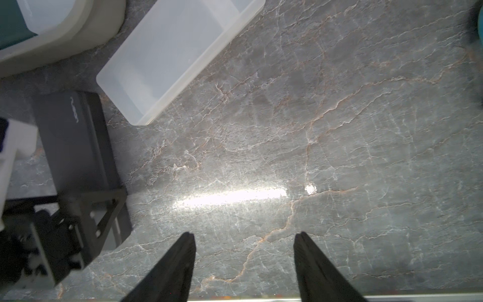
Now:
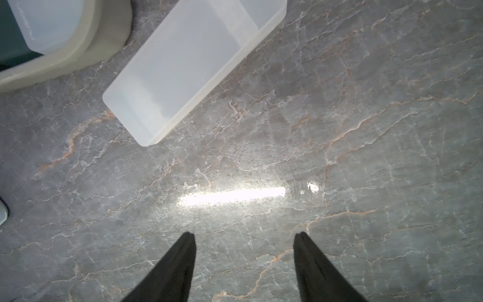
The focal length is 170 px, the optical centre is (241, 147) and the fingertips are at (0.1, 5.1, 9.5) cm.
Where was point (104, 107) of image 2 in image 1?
[99, 91]
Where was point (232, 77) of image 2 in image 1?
[218, 61]
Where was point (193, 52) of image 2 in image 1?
[180, 35]
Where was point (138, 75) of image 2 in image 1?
[130, 58]
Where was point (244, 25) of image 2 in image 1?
[227, 10]
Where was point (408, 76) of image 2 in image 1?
[379, 58]
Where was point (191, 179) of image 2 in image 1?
[180, 160]
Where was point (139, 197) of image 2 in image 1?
[131, 179]
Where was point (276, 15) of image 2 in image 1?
[254, 0]
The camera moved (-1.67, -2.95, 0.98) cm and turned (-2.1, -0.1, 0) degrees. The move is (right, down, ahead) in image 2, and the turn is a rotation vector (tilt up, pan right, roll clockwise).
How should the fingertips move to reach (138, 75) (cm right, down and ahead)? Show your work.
Match in image 1: (130, 58)
Lens distortion: small
Without the rotation = (130, 58) rotated by (2.1, 0.1, 0) degrees = (128, 50)
Parallax in y = 50 − 75 = -25 px
Pixels from centre = 50 − 147 = -97 px
Depth = (focal length × move down − pixels from centre × move ahead) / parallax = (170 × (-2.95) − (-97) × 0.98) / (-25) = (-501.5 − (-95.06)) / (-25) = -406.44 / (-25) = 16.3 cm
Right of the camera ≈ -10.0 cm
Down from the camera ≈ -6.5 cm
Offset = (right, down, depth) − fingertips = (-10.0, -6.5, 16.3) − (0.1, 5.1, 9.5) = (-10.1, -11.6, 6.8) cm
Between the fingers? no
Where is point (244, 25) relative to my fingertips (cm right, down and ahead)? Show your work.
Match in image 1: (227, 10)
Lens distortion: small, but non-square pixels can throw off triangulation
Depth ≈ 14.7 cm
Right of the camera ≈ 0.2 cm
Down from the camera ≈ -9.9 cm
Offset = (right, down, depth) − fingertips = (0.2, -9.9, 14.7) − (0.1, 5.1, 9.5) = (0.1, -15.0, 5.2) cm
Between the fingers? no
